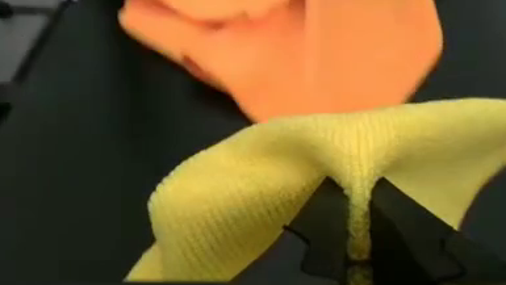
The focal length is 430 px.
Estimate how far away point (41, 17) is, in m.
1.696
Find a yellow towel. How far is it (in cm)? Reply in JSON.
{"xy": [437, 145], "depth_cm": 11.7}
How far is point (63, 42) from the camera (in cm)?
39.2
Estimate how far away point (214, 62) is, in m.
0.360
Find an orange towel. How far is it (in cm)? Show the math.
Pixel: (305, 32)
Edges: (160, 52), (438, 21)
Span in the image = sqrt((438 - 160)**2 + (52 - 21)**2) = 280 px
True span ~ 27.7 cm
Distance = focal length * true span / span in the image = 430 * 27.7 / 280 = 42.5 cm
